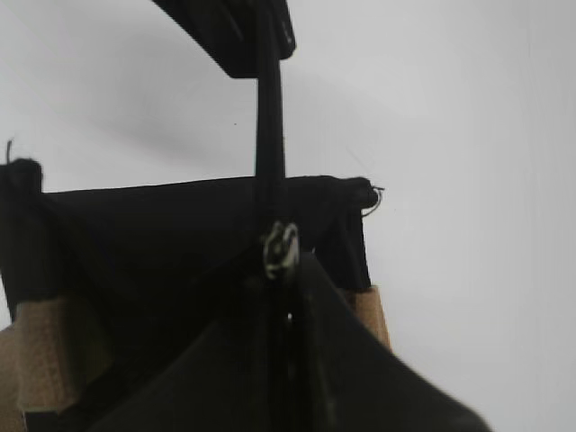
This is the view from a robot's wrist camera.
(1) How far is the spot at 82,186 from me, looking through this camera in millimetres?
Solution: It's about 271 mm away.
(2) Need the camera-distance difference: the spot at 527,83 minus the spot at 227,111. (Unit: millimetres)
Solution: Roughly 154 mm.
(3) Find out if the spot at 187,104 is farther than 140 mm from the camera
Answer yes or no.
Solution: Yes.
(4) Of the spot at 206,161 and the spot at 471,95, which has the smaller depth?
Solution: Pretty sure it's the spot at 206,161.
